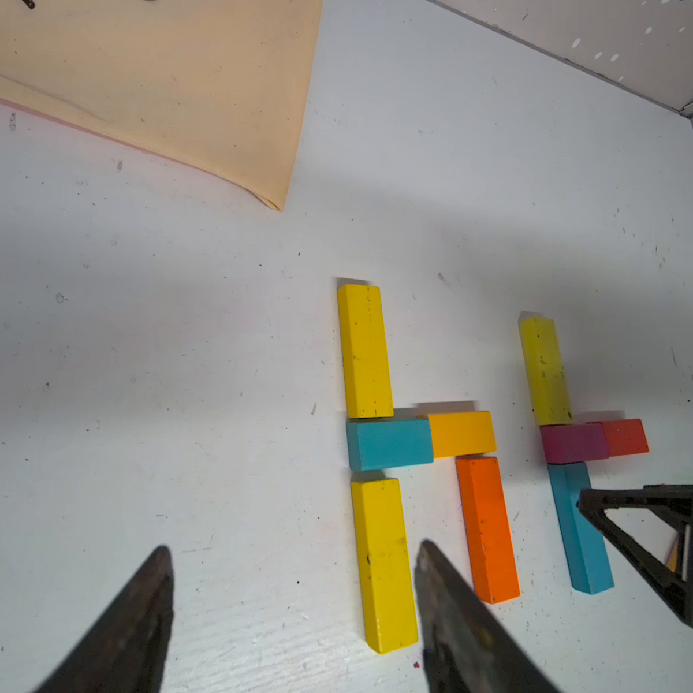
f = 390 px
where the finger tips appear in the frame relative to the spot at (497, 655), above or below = above
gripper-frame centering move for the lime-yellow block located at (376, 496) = right: 5.5 centimetres; down: 11.0 centimetres
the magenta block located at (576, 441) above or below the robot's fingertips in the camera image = above
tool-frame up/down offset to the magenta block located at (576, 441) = down: 13.2 centimetres
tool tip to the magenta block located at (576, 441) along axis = 19.5 centimetres
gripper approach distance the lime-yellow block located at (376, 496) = 12.0 centimetres
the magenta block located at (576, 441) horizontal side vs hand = right
